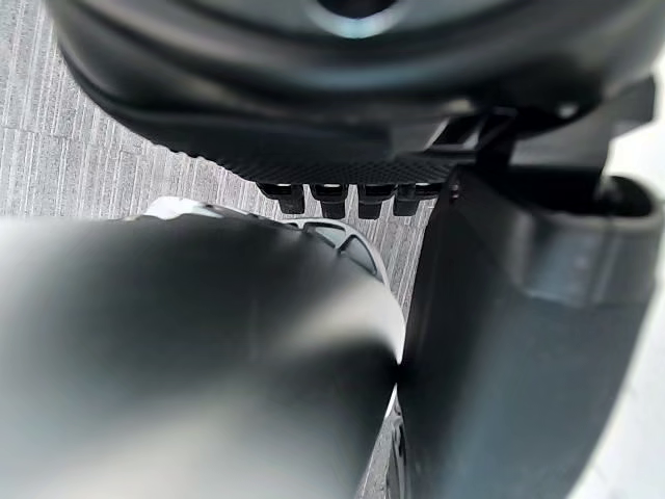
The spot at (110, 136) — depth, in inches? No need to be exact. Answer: 25 in
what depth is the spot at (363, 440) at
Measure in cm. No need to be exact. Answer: 7 cm
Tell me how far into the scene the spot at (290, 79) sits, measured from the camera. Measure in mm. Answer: 47 mm
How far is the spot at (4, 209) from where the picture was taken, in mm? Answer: 666 mm
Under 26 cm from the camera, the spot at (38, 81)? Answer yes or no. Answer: no
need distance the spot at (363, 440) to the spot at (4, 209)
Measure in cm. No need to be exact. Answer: 98 cm
